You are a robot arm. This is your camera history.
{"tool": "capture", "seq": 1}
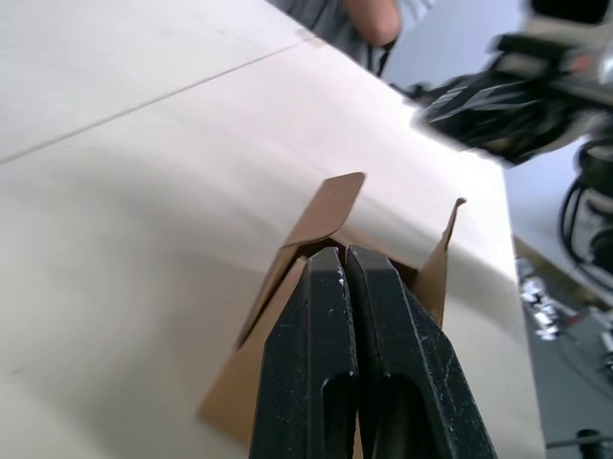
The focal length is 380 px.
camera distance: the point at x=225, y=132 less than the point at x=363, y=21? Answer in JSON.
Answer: {"estimate": true}
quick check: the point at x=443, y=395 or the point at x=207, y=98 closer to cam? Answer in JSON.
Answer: {"estimate": "point at x=443, y=395"}
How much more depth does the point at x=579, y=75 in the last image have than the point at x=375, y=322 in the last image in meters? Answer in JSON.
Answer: {"estimate_m": 0.102}
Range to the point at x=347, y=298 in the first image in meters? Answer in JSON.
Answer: {"estimate_m": 0.069}
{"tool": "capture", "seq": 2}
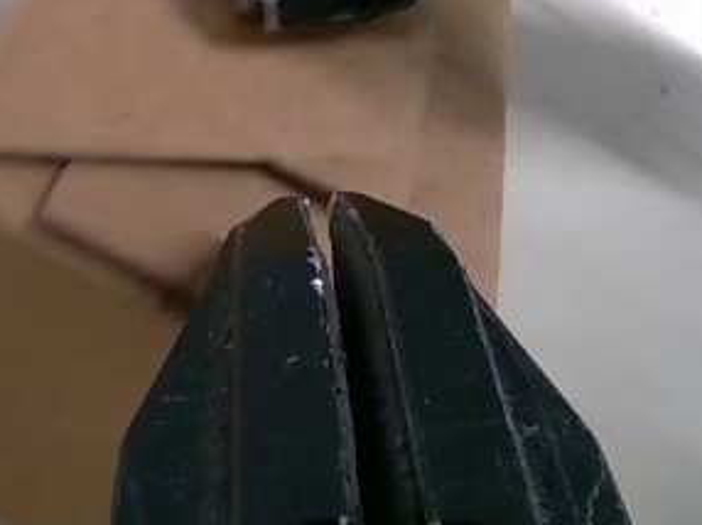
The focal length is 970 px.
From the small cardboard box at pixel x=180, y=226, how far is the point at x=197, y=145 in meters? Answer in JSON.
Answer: {"estimate_m": 0.011}
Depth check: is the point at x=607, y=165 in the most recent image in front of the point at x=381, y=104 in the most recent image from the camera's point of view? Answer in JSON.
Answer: {"estimate": false}
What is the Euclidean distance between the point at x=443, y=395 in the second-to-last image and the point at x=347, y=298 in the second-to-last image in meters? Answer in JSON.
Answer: {"estimate_m": 0.022}
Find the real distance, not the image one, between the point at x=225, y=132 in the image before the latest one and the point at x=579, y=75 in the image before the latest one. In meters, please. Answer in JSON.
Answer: {"estimate_m": 0.224}
